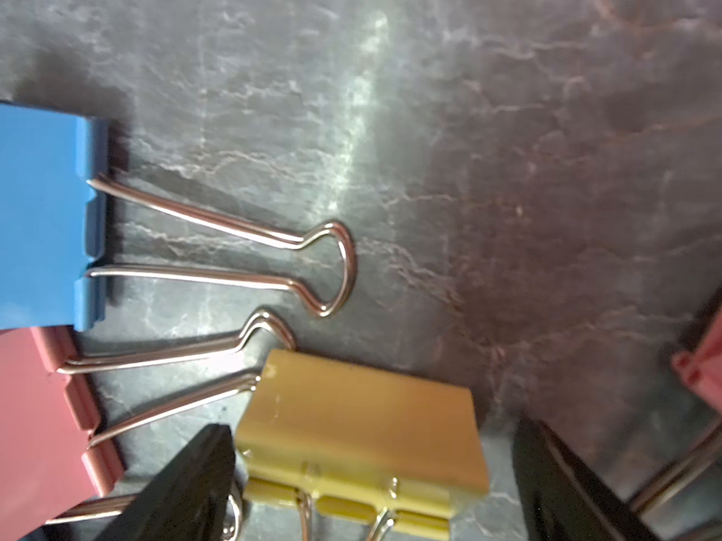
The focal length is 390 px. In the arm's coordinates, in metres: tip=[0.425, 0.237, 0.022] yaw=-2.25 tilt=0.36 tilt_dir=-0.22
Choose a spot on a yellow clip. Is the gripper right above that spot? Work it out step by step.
Yellow clip: at (362, 421)
Where the gripper would land: (370, 449)
Offset right in the picture: about -0.001 m
Offset up in the picture: about 0.014 m
Picture right, in the arm's axes = (cos(yaw), sin(yaw)) = (cos(-2.25), sin(-2.25)) = (-0.628, -0.778)
Picture up, in the arm's axes = (-sin(yaw), cos(yaw)) = (0.778, -0.628)
Move = offset right * picture right + offset up * picture up = -0.001 * (-0.628, -0.778) + 0.014 * (0.778, -0.628) = (0.012, -0.008) m
Target = tip + move = (0.425, 0.237) + (0.012, -0.008) = (0.437, 0.229) m
Length of the move = sqrt(0.012^2 + (-0.008)^2) = 0.014 m
Lined up (within 0.02 m)? 0.014 < 0.02, so yes
